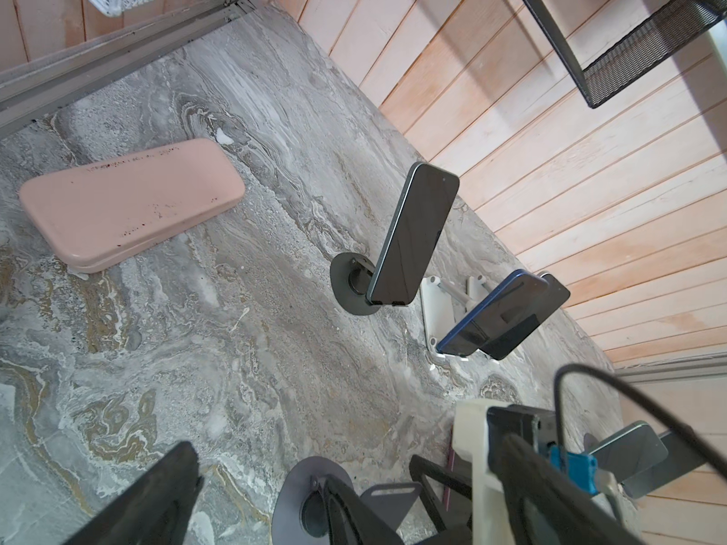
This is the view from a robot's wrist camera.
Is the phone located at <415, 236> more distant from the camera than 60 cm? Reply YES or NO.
NO

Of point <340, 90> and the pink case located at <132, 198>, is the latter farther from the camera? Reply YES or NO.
NO

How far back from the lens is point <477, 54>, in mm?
498 mm

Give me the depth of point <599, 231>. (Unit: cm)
63.3 cm

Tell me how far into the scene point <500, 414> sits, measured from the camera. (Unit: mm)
161 mm

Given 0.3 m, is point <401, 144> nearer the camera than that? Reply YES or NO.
NO

